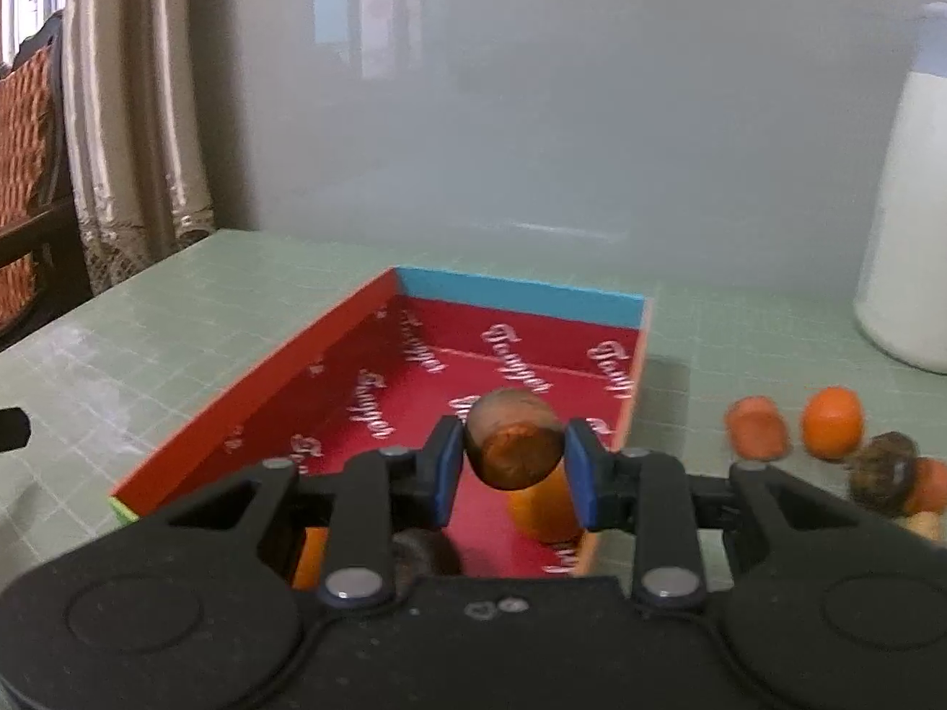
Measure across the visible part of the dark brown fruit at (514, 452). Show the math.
Real size: about 2.5 cm
Opposite edges: (514, 388), (514, 489)
Size in the image = 489 - 388 = 101 px
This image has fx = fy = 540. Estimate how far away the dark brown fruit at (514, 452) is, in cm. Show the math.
Distance from the camera = focal length * real size / size in the image = 540 * 2.5 / 101 = 13.4 cm
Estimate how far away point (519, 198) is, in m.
0.523
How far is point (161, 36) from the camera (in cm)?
51.3
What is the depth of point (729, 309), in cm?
41.0
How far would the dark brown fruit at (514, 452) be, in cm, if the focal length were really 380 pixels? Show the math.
Distance from the camera = focal length * real size / size in the image = 380 * 2.5 / 101 = 9.4 cm
